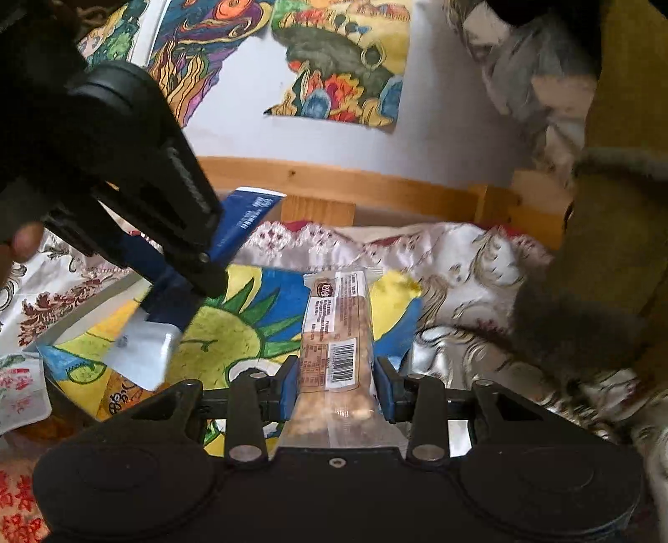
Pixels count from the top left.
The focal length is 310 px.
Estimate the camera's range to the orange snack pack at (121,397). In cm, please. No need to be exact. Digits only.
18

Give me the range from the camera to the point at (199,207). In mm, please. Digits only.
96

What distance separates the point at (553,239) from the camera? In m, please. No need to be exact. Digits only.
0.33

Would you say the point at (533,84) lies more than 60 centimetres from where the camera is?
No

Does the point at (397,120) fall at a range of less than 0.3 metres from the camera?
No

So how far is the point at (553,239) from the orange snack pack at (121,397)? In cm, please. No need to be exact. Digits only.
48

